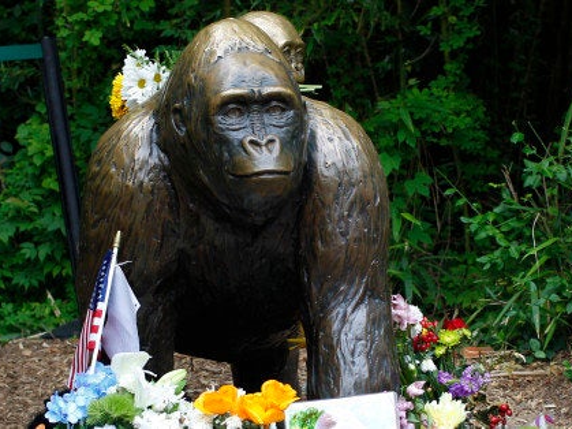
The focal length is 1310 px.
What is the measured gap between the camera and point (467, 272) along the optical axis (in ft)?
20.5

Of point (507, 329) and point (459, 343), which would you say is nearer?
point (459, 343)

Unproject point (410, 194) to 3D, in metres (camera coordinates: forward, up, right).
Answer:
(6.14, 0.09, 0.58)

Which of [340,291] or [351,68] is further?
[351,68]

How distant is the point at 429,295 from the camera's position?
6096 millimetres

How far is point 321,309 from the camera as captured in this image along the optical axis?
3163 mm

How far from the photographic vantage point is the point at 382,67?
665cm

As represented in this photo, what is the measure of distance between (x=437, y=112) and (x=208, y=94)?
339 cm

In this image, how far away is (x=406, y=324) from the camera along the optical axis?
3.77 metres

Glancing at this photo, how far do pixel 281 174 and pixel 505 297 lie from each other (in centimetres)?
320

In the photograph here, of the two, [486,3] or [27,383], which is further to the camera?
[486,3]

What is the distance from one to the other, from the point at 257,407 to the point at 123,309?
0.50 metres

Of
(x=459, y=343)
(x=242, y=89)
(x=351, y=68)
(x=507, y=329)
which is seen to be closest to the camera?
(x=242, y=89)

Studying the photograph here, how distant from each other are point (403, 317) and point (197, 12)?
131 inches

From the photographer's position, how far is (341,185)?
10.3 feet

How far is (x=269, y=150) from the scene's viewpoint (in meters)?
2.90

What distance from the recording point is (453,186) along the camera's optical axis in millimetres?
6312

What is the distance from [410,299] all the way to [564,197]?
0.82 metres

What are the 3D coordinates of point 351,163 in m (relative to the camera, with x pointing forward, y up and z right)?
(3.18, 0.12, 0.16)

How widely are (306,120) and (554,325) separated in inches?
103

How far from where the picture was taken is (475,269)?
6.20m

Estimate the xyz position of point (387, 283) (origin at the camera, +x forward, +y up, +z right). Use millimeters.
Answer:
(3270, -172, 252)

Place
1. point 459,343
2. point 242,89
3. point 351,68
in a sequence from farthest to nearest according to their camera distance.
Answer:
point 351,68, point 459,343, point 242,89
